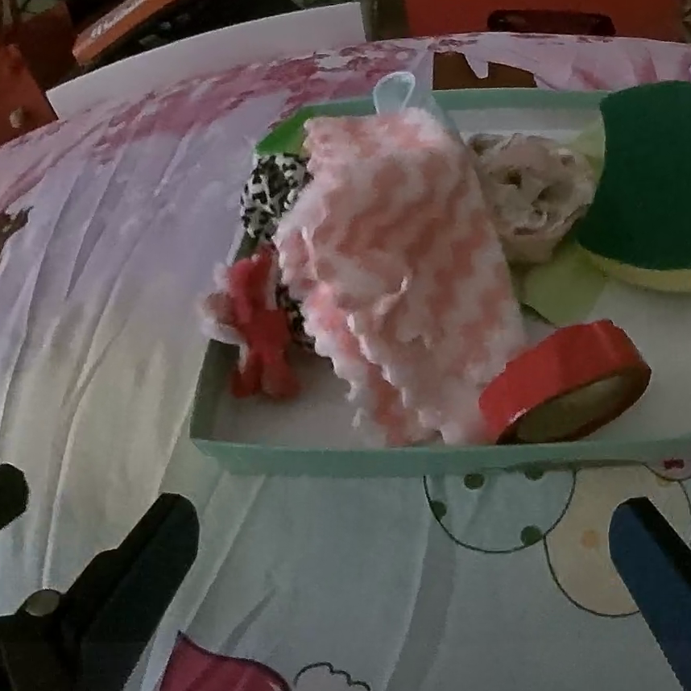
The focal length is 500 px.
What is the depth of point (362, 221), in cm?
14.8
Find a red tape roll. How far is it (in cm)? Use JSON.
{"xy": [564, 380], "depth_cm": 13.5}
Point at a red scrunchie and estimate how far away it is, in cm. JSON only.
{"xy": [258, 324], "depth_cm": 18.3}
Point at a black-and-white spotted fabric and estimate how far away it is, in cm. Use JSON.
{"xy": [266, 191], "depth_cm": 20.7}
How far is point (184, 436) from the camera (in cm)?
19.8
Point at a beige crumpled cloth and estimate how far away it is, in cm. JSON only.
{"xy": [532, 191], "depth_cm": 20.7}
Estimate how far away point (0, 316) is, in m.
0.260
